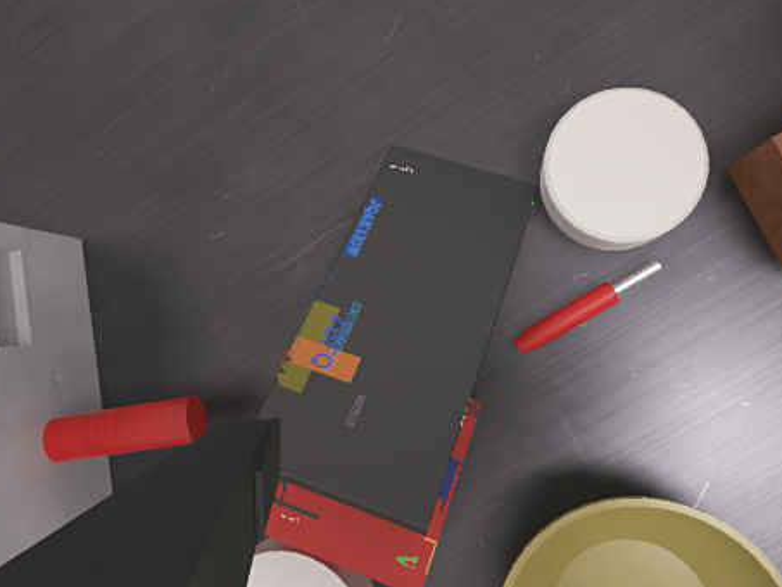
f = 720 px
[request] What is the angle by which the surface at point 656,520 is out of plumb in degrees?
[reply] 42
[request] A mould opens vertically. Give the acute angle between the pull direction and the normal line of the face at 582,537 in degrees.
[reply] 40
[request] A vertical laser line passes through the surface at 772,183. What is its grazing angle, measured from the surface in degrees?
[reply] 0
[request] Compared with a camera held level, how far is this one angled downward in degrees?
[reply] 81
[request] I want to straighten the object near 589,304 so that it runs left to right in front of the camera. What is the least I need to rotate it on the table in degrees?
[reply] 31
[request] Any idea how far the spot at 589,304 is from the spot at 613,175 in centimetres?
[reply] 4
